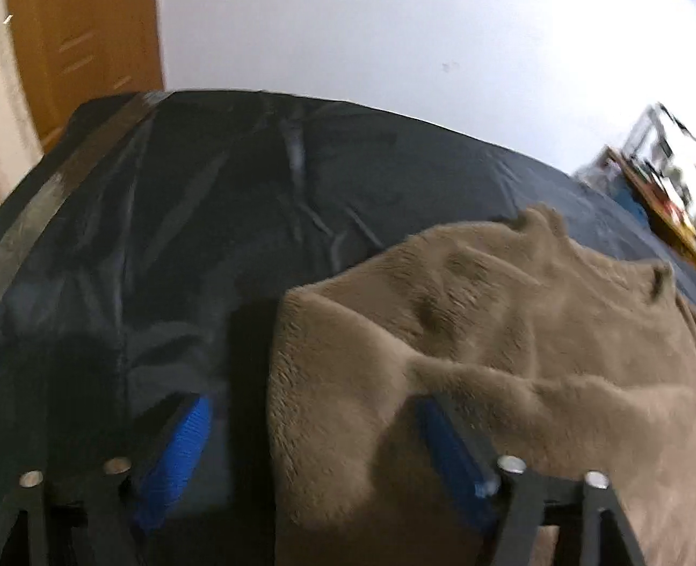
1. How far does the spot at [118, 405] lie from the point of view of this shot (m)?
Its depth is about 0.107 metres.
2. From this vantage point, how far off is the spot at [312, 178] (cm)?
21.3 centimetres or so.
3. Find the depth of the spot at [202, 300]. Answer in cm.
Approximately 14.4 centimetres.
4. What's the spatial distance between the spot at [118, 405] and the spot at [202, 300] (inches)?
2.5 inches
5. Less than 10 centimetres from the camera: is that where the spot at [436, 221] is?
Nope.
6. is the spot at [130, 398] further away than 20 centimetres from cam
Nope.
